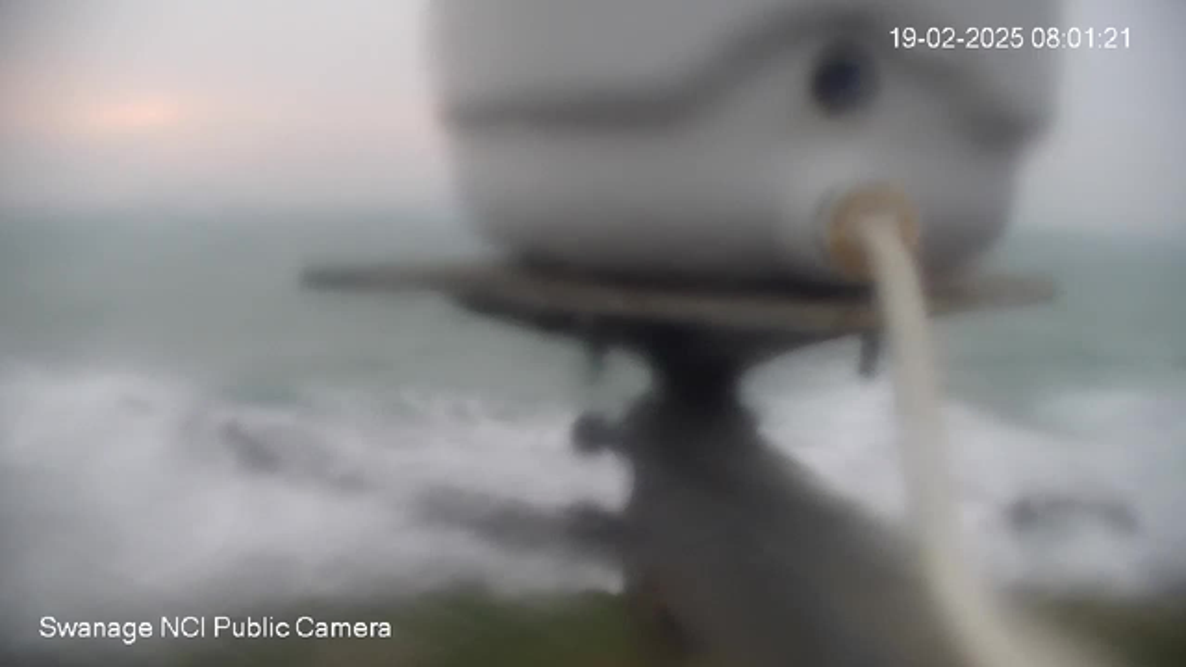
Operator: From this vantage point, how far off is the wooden plank platform at [664, 299]? In inches, please. Leave out the unit.
Robot: 21.3
Operator: Please, the length of the wooden plank platform at [664, 299]? In inches, please. Leave out the unit.
Robot: 11.0
